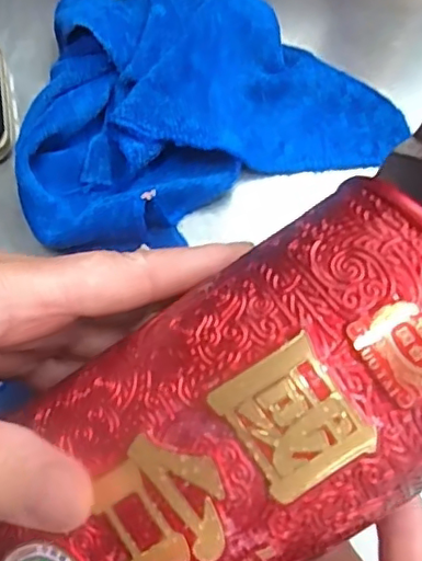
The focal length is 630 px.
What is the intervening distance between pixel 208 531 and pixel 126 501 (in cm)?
2.1

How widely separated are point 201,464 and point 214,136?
0.647 feet

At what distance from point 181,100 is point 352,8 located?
0.14 m

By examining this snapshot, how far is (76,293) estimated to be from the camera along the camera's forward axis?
179mm

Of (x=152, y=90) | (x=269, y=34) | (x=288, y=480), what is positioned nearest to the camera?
(x=288, y=480)

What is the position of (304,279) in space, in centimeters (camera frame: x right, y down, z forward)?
(2.3, 0.0, 16.5)

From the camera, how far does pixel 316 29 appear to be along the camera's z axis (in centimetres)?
38.4

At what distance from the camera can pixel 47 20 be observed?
0.36m

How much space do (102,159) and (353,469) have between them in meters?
0.20

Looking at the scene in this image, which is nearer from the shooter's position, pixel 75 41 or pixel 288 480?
pixel 288 480

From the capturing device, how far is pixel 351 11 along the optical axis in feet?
1.25

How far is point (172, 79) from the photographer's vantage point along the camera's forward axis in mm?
306

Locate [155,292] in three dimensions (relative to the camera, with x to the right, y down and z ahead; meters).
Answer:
(-0.018, 0.004, 0.193)

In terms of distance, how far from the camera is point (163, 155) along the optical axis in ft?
1.06

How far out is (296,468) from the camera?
15.4 centimetres

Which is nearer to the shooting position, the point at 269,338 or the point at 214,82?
the point at 269,338

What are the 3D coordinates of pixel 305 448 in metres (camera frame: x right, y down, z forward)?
(0.022, 0.040, 0.153)

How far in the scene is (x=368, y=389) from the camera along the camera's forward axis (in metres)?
0.15

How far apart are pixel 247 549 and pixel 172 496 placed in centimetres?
2.3

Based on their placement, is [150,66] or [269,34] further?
[269,34]

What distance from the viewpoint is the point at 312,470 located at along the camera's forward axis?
0.15 m

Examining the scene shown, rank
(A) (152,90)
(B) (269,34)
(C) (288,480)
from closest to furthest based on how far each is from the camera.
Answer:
(C) (288,480)
(A) (152,90)
(B) (269,34)
